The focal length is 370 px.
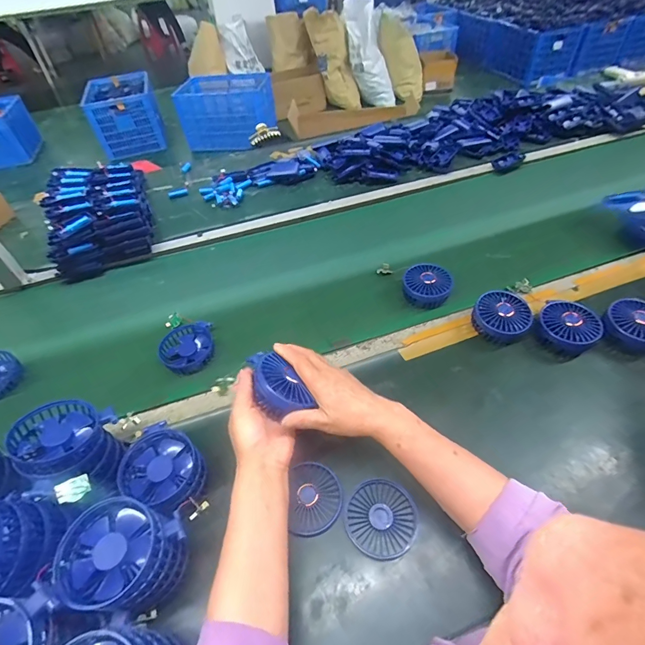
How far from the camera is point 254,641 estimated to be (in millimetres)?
320

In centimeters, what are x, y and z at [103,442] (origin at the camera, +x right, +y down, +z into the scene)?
(-27.0, 14.7, 46.1)

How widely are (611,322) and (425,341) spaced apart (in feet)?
0.925

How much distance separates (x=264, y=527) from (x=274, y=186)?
835 mm

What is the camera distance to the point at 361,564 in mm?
438

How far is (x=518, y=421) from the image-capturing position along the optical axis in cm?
54.6

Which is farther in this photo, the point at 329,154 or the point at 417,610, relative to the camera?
the point at 329,154

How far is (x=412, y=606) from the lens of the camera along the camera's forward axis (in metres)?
0.415

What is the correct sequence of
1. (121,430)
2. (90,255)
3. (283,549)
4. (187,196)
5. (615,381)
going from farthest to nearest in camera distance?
(187,196) → (90,255) → (615,381) → (121,430) → (283,549)

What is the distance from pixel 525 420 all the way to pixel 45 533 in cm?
59.8

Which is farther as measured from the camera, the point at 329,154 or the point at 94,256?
the point at 329,154

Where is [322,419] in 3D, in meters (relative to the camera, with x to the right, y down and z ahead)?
(0.000, 0.109, 0.424)

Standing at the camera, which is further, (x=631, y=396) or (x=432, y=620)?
(x=631, y=396)

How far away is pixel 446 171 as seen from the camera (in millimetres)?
967

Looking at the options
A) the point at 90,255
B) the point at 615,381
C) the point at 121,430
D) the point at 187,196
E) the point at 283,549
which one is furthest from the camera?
the point at 187,196

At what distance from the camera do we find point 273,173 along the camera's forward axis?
0.995 m

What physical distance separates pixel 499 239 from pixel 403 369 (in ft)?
2.169

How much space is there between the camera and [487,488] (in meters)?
0.390

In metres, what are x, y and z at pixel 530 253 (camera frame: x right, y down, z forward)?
(0.563, -0.187, 1.016)

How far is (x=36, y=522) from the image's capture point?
374 mm

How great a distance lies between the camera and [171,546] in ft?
1.280

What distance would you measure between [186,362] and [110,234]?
0.386 meters

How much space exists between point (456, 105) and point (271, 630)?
1373mm
